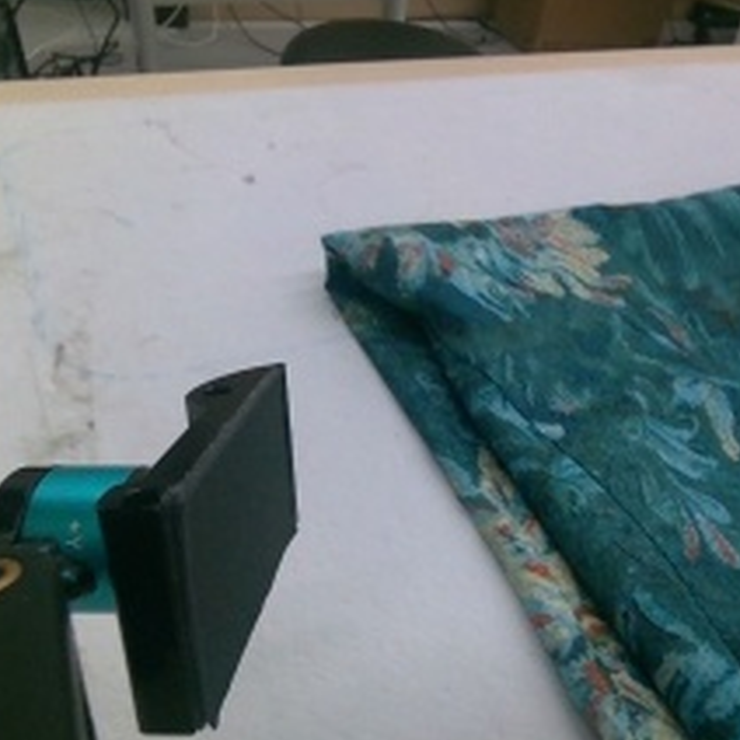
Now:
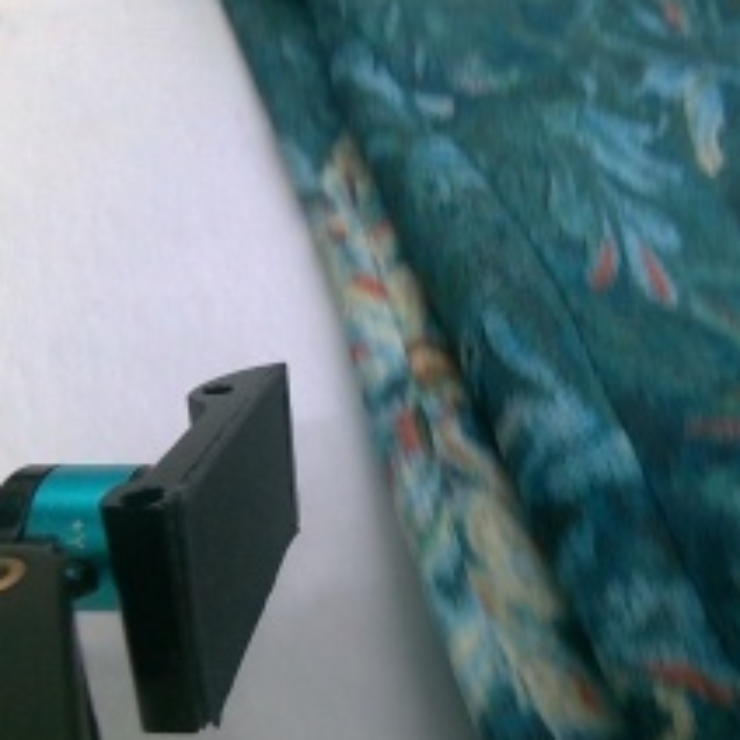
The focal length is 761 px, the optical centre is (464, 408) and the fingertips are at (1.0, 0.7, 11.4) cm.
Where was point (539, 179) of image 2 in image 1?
[634, 482]
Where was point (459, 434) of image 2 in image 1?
[629, 679]
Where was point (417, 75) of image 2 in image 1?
[531, 407]
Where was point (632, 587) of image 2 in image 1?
out of view
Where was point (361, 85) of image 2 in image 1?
[500, 420]
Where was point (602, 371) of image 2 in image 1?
[716, 625]
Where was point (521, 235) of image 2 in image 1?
[639, 529]
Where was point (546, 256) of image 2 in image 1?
[658, 542]
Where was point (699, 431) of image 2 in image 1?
out of view
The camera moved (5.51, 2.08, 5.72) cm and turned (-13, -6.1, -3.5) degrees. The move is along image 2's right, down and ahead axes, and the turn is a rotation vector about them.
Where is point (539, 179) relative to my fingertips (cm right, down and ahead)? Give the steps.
Same point in image 1: (634, 482)
Lens distortion: small
Without the rotation = (634, 482) rotated by (13, 6.1, 3.5) degrees = (723, 321)
Parallax in x = 723 - 539 = 184 px
Pixels from centre = 723 - 464 = 259 px
Depth = (focal length · move right - pixels from centre · move ahead) / parallax = (761 · 5.51 - 259 · 5.72) / 184 = (4193.11 - 1481.48) / 184 = 2711.63 / 184 = 14.7 cm
Right of the camera = (x - centre x) · depth / focal length = (539 - 464) · 14.7 / 761 = 1.4 cm
Down from the camera = (y - centre y) · depth / focal length = (179 - 408) · 14.7 / 761 = -4.4 cm
Offset = (right, down, depth) - fingertips = (1.4, -4.4, 14.7) - (1.0, 0.7, 11.4) = (0.4, -5.1, 3.3) cm
Is that point where the fingertips would close? no
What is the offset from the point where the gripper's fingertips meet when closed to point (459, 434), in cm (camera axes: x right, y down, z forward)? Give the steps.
Same point in image 1: (629, 679)
Lens distortion: small
Without the rotation = (629, 679) rotated by (13, 6.1, 3.5) degrees = (693, 512)
Parallax in x = 693 - 459 = 234 px
Pixels from centre = 693 - 464 = 229 px
Depth = (focal length · move right - pixels from centre · move ahead) / parallax = (761 · 5.51 - 229 · 5.72) / 234 = (4193.11 - 1309.88) / 234 = 2883.23 / 234 = 12.3 cm
Right of the camera = (x - centre x) · depth / focal length = (459 - 464) · 12.3 / 761 = -0.1 cm
Down from the camera = (y - centre y) · depth / focal length = (434 - 408) · 12.3 / 761 = 0.4 cm
Offset = (right, down, depth) - fingertips = (-0.1, 0.4, 12.3) - (1.0, 0.7, 11.4) = (-1.1, -0.3, 0.9) cm
Is that point where the fingertips would close? maybe
